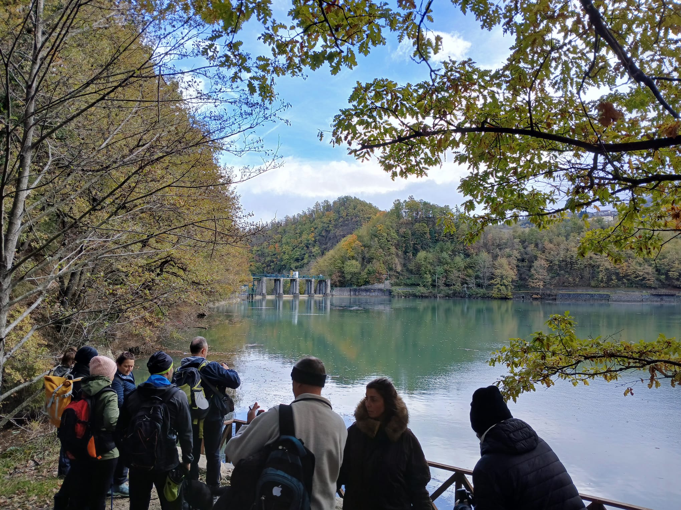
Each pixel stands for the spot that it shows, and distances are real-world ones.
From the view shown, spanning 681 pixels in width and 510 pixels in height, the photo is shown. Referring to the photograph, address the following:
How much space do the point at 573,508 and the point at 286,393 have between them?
971 centimetres

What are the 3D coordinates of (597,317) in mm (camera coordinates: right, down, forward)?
(20418, 4942, 33094)

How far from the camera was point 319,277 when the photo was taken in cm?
7181

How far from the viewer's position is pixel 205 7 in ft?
8.26

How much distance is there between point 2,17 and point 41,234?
10.3 ft

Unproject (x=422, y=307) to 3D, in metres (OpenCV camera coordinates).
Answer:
(9.41, 6.01, 47.66)

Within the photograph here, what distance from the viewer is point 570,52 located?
2.77 metres

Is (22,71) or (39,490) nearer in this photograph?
(22,71)

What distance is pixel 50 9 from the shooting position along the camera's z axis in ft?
14.4

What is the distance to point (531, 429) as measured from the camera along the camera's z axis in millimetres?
1485

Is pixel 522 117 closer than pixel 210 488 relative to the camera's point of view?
No

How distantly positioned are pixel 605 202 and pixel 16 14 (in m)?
4.74

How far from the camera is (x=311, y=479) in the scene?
5.13 ft

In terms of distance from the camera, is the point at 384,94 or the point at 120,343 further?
the point at 120,343

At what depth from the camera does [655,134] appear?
263 cm

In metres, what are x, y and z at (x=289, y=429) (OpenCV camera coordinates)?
(-0.19, 0.65, 1.56)

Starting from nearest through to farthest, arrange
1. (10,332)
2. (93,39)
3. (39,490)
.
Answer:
1. (39,490)
2. (93,39)
3. (10,332)

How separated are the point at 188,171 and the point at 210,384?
1624 millimetres

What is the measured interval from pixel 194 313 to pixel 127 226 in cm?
1147

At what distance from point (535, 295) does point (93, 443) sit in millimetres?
70398

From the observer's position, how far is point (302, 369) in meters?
1.74

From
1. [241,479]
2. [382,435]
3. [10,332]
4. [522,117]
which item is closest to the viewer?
[241,479]

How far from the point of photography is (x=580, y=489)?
20.5 ft
